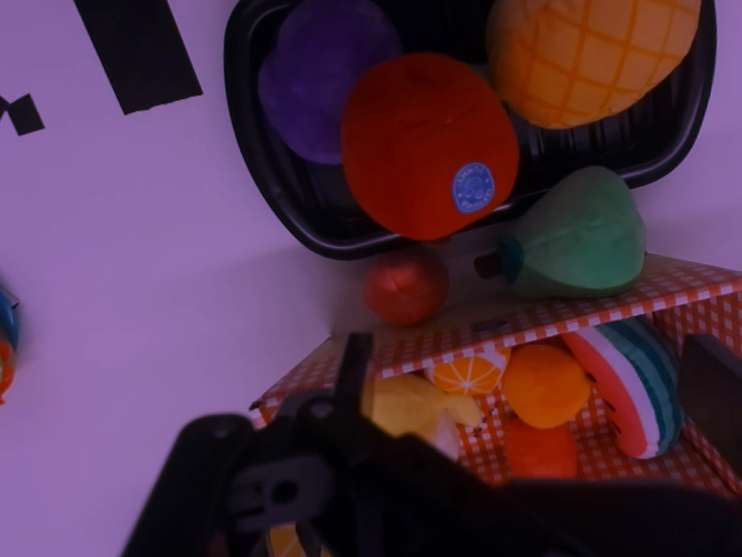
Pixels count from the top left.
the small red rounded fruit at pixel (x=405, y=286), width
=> 5.3 cm.
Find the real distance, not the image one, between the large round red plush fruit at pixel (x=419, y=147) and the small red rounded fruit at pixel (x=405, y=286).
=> 11.5 cm.
